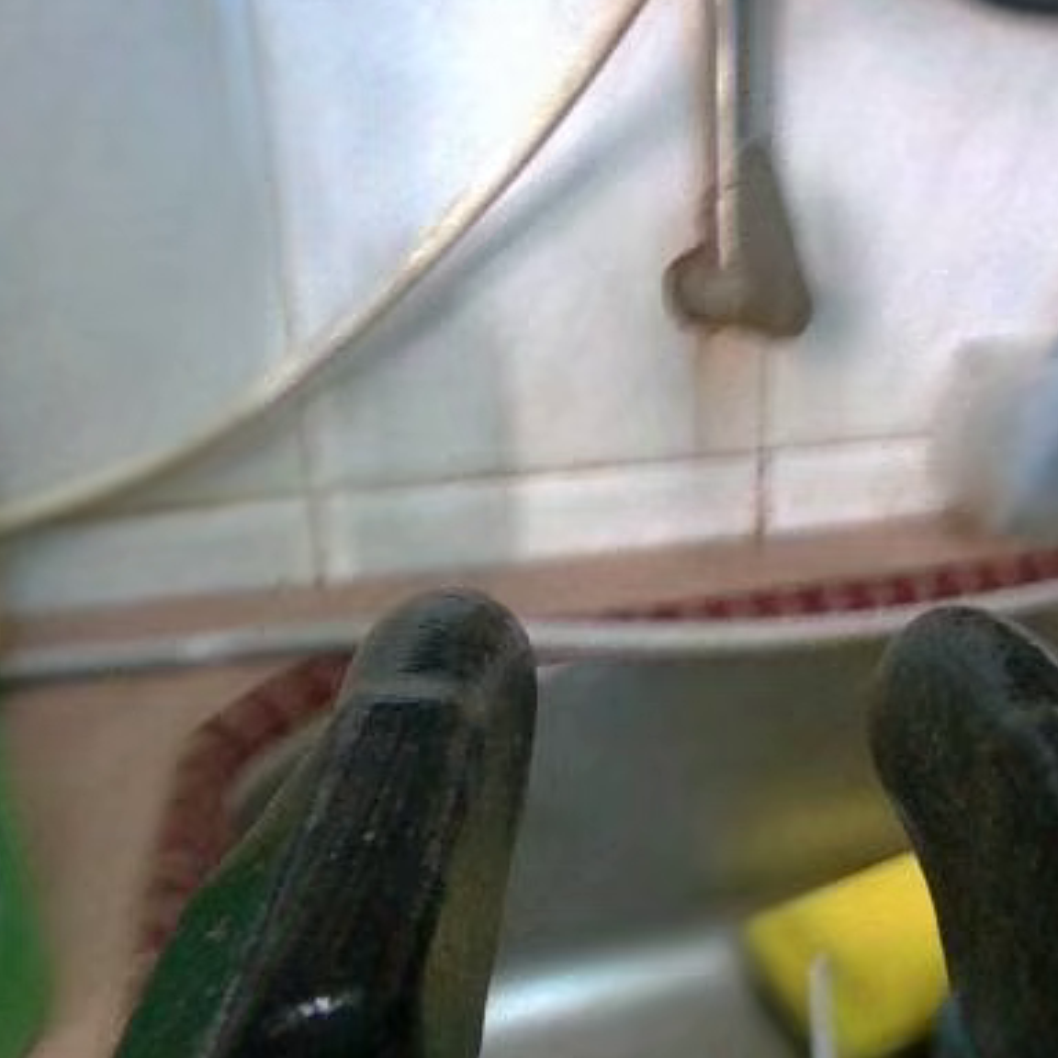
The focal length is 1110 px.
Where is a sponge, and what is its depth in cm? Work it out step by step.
Pixel: (872, 921)
Endpoints: (825, 889), (894, 1054)
Apparent size = √((894 − 825)² + (1054 − 889)²) = 179 px
True size ≈ 6.8 cm
Distance from the camera = focal length × true size ÷ apparent size = 1110 × 6.8 ÷ 179 = 42.2 cm
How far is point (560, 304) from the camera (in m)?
0.431
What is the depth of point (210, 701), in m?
0.347
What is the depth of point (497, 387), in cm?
43.5
